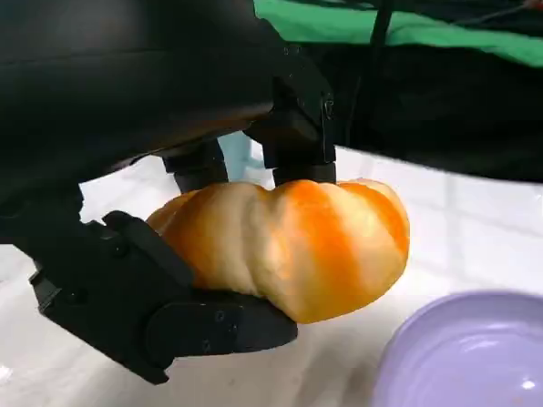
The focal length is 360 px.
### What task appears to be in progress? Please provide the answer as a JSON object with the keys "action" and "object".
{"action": "grasping", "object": "bread roll"}

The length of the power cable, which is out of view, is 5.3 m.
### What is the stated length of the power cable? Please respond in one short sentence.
The stated length of the power cable is 5.3 m.

### Who's farther from the camera here, pixel (101,330) or the plate at (412,354)?
the plate at (412,354)

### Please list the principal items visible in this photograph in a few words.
Black gripper, bread roll, purple dish, white surface, green material.

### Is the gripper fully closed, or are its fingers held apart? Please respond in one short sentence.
The gripper is partly open, with its fingers held apart around an object.

